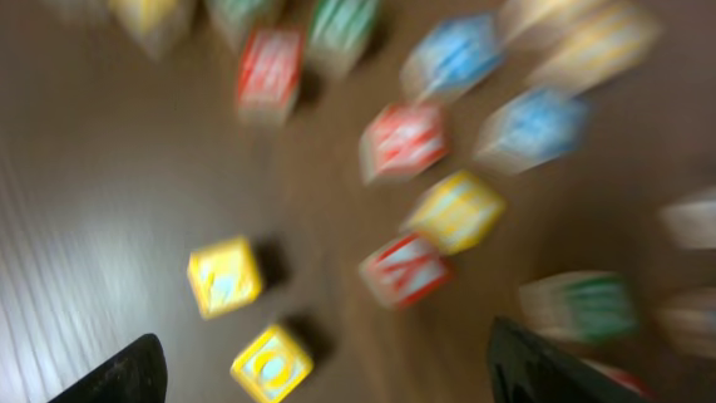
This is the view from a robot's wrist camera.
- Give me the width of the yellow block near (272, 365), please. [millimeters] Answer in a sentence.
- The yellow block near (272, 365) measures 33 mm across.
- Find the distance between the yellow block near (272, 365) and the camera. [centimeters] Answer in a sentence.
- The distance between the lens and the yellow block near (272, 365) is 20.1 cm.
